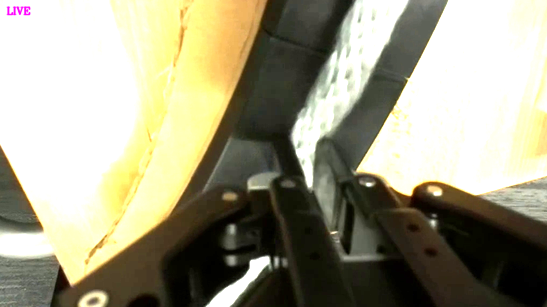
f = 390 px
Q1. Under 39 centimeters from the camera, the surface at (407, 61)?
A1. Yes

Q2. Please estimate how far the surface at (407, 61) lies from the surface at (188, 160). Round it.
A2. Around 10 centimeters, point to point.

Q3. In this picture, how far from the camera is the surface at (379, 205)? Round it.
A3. 12 centimeters from the camera.

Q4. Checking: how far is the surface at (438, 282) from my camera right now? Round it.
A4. 8 centimeters from the camera.

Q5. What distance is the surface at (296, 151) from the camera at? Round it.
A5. Close to 16 centimeters.

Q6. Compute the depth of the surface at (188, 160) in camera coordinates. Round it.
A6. It's 18 centimeters away.

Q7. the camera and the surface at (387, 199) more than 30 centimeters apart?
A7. No

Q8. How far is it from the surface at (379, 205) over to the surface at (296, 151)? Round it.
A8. My estimate is 5 centimeters.

